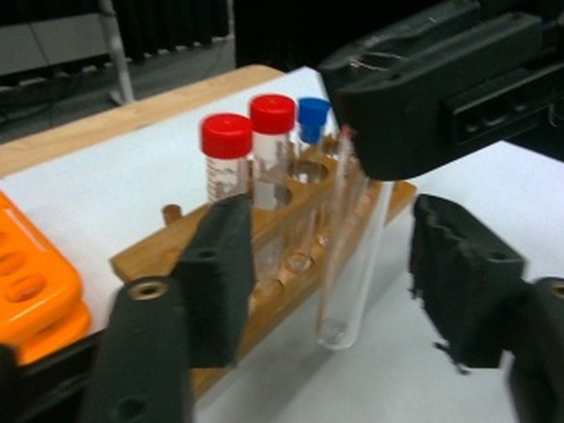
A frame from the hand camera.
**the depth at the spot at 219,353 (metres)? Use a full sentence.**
In this image, the depth of the spot at 219,353 is roughly 0.084 metres.

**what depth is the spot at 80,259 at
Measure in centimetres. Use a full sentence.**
The distance from the camera to the spot at 80,259 is 26.7 centimetres.

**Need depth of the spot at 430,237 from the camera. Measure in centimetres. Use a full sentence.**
The spot at 430,237 lies at roughly 8.6 centimetres from the camera.

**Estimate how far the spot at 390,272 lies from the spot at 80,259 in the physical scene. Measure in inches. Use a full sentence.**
A straight line from the spot at 80,259 to the spot at 390,272 would be 8.5 inches long.

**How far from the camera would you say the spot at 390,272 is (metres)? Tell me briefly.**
The spot at 390,272 sits 0.267 metres from the camera.

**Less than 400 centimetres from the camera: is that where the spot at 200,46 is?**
Yes

